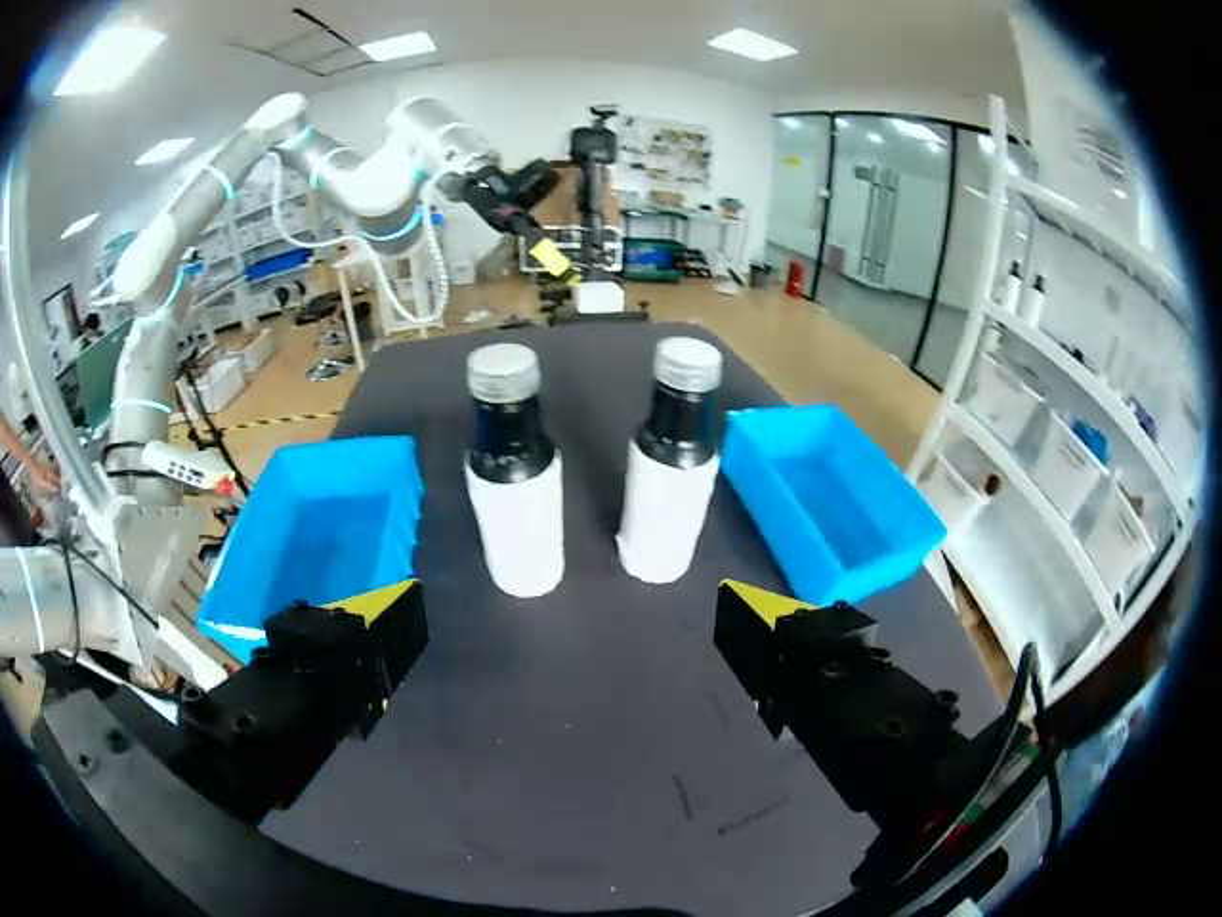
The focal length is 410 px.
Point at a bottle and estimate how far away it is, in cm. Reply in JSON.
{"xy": [516, 488], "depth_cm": 23.9}
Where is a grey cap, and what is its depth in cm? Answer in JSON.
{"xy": [503, 371], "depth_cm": 20.9}
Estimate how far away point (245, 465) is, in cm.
148.4
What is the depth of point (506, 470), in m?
0.235
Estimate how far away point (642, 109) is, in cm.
316.6
